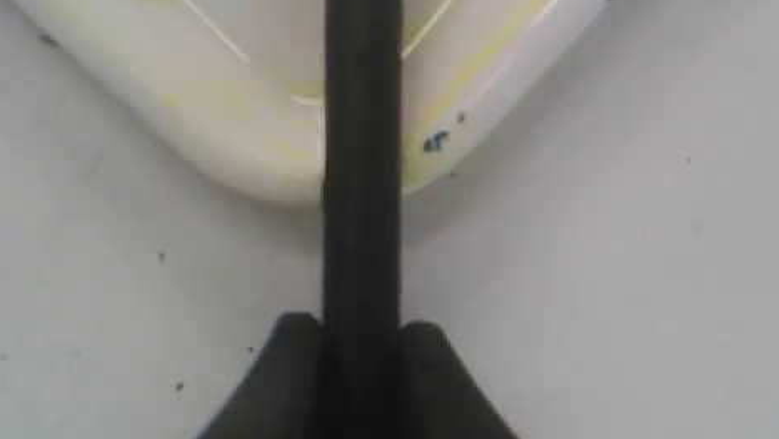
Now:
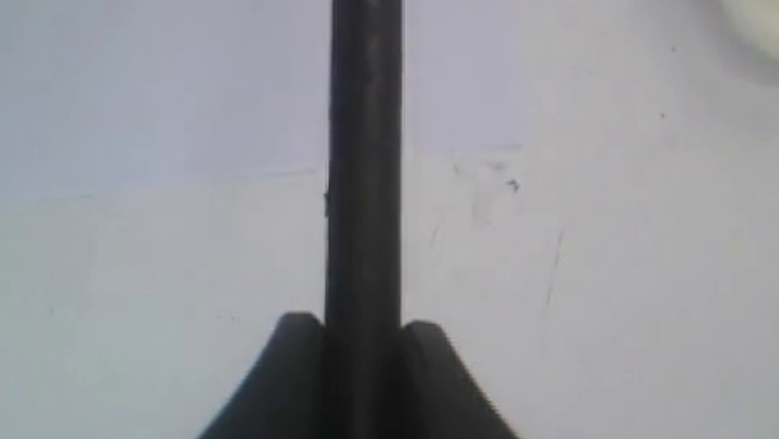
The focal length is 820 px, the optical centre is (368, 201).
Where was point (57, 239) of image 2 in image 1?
out of view
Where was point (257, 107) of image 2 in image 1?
out of view
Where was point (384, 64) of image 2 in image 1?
moved
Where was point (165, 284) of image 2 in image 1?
out of view
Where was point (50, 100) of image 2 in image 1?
out of view
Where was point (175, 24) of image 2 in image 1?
out of view
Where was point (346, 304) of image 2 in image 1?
moved
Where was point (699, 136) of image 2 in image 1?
hidden
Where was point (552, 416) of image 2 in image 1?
out of view
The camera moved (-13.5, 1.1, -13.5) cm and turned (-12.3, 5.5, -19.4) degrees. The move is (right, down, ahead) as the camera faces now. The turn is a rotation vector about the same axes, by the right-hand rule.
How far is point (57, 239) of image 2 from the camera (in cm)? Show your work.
In image 1: out of view, so can't triangulate
Depth ≈ 22.8 cm
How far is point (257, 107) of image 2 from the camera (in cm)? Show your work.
In image 1: out of view, so can't triangulate
Depth ≈ 23.6 cm
